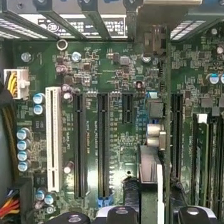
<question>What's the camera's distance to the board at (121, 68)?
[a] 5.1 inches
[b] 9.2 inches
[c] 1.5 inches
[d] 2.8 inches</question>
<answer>b</answer>
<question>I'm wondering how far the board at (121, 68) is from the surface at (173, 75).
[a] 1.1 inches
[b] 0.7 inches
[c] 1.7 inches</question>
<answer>c</answer>
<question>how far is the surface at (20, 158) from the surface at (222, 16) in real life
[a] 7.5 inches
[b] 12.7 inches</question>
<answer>a</answer>
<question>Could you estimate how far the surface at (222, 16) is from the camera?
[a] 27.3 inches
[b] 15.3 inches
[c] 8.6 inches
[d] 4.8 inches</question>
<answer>d</answer>
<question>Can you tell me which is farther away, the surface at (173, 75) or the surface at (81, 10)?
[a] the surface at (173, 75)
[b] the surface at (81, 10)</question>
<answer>a</answer>
